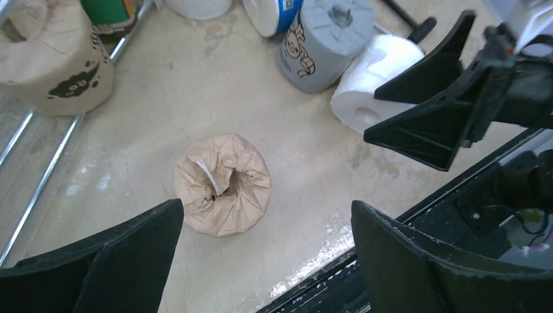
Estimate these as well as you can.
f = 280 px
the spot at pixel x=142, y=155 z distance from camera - 388mm
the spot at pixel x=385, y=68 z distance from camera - 365mm
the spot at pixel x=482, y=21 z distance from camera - 570mm
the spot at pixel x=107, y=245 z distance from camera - 84mm
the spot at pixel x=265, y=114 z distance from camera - 436mm
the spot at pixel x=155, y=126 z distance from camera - 400mm
